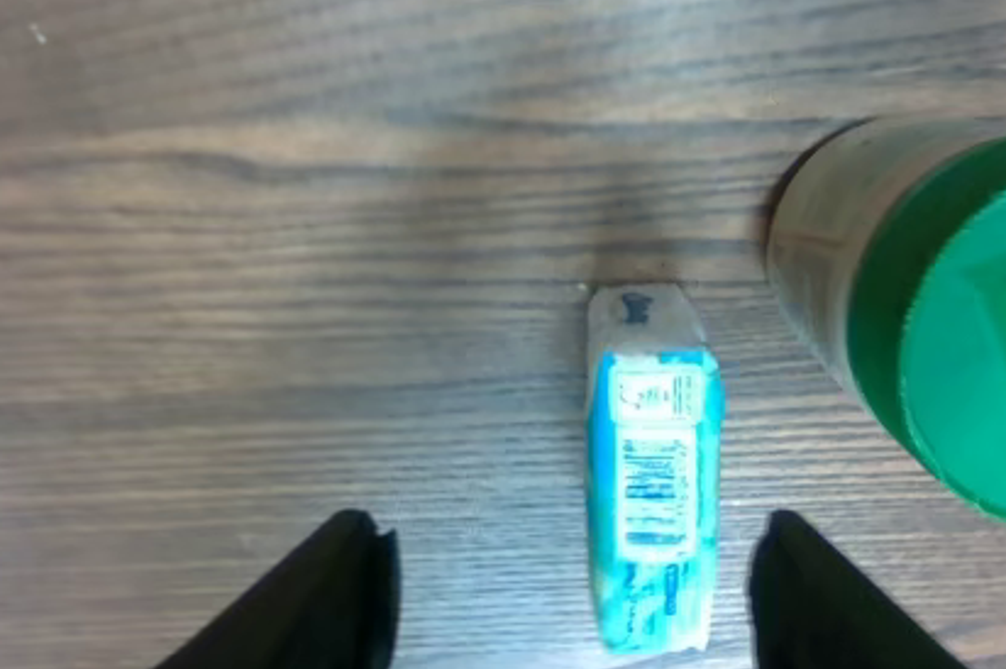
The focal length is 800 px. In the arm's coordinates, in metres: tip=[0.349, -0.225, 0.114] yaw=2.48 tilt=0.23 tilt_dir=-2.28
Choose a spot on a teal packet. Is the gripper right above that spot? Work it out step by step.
Teal packet: pixel (655, 391)
Where the gripper would land: (540, 298)
Gap right in the image ≈ 0.024 m
Gap up in the image ≈ -0.005 m
Image right, in the arm's axes = (cos(yaw), sin(yaw)) = (cos(2.48), sin(2.48)) = (-0.789, 0.614)
Image up, in the arm's axes = (-sin(yaw), cos(yaw)) = (-0.614, -0.789)
Move = gap right · image right + gap up · image up = 0.024 · (-0.789, 0.614) + (-0.005) · (-0.614, -0.789) = (-0.016, 0.019) m
Target = tip + move = (0.349, -0.225) + (-0.016, 0.019) = (0.333, -0.206) m
Distance to move = √((-0.016)² + 0.019²) = 0.025 m
Lined up (within 0.02 m)? 0.025 ≥ 0.02, so no
